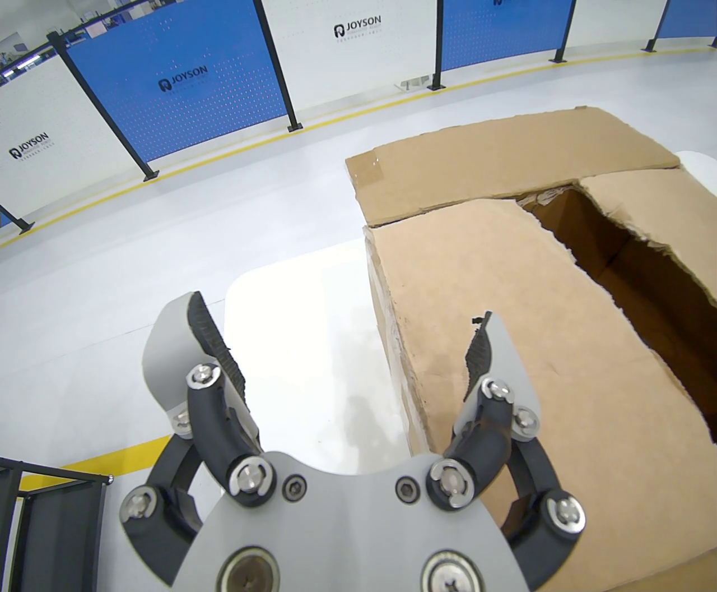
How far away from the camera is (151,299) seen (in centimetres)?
139.5

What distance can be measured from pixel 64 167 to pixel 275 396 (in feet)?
10.456

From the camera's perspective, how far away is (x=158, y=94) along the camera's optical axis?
1.970 metres

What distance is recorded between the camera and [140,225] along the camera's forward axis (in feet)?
6.098

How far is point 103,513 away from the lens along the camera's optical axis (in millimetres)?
861

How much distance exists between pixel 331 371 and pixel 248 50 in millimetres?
2699

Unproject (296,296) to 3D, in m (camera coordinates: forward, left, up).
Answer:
(0.407, 0.077, 0.009)

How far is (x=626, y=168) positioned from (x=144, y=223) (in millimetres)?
2419

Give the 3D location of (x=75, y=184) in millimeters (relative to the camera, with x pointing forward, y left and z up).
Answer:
(2199, 2417, 1050)

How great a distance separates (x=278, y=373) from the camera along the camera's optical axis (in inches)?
13.12

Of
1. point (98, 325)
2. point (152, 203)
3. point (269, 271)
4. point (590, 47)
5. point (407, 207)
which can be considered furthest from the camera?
point (590, 47)

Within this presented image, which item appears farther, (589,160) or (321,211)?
(321,211)

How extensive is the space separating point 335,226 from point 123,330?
1.224m

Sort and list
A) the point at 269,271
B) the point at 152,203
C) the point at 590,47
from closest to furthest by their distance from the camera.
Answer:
the point at 269,271 → the point at 152,203 → the point at 590,47

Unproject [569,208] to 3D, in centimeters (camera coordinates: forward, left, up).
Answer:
(24.1, -21.0, 8.8)

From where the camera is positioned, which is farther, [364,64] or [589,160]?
[364,64]

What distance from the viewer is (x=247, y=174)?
2.066 meters

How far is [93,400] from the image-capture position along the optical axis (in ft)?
3.616

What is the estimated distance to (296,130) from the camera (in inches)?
95.20

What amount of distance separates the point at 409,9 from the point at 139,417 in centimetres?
328.0

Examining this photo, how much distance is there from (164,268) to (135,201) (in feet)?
3.525

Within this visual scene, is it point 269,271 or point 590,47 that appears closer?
point 269,271

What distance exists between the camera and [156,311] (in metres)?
1.337
